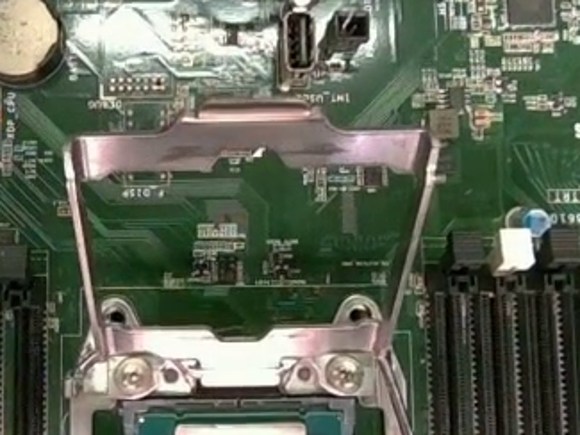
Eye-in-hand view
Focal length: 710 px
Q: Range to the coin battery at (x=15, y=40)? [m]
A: 0.155 m
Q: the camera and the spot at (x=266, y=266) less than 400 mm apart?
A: yes
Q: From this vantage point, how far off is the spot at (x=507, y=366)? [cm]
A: 16.7 cm
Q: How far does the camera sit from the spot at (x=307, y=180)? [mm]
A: 168 mm
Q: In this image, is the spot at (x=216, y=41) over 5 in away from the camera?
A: yes
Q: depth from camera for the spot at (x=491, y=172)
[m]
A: 0.173 m
